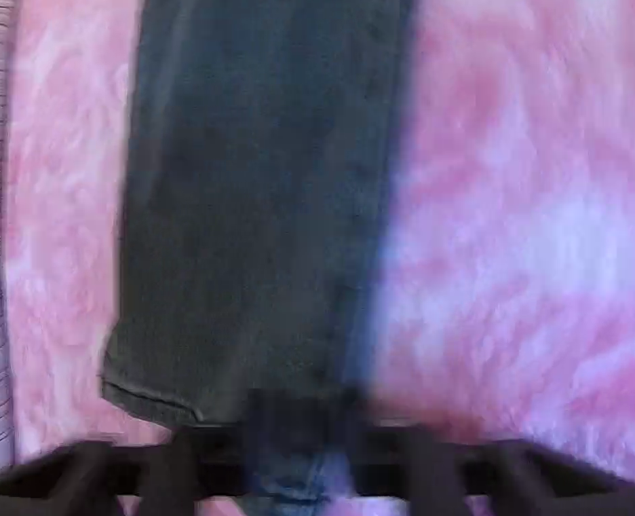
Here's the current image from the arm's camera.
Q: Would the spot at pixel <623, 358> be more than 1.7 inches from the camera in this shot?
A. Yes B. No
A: A
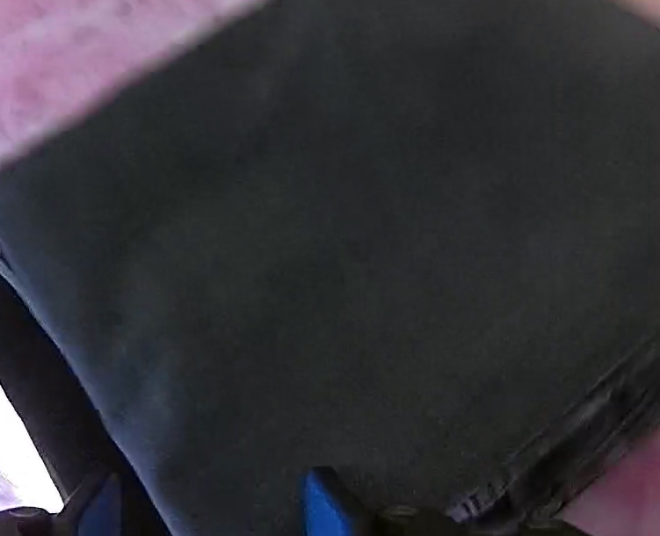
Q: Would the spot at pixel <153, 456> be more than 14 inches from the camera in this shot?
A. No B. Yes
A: A
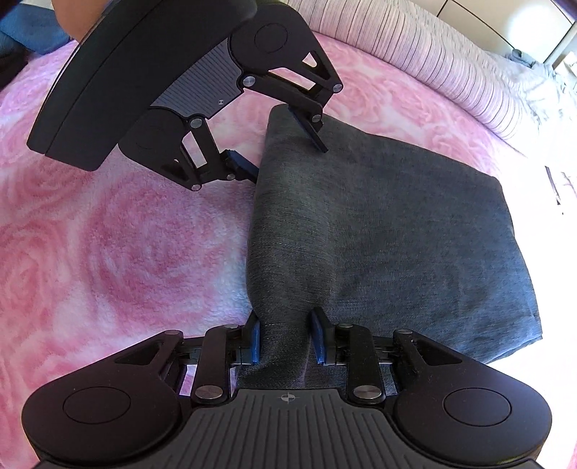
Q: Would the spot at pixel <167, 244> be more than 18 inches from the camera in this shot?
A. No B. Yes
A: A
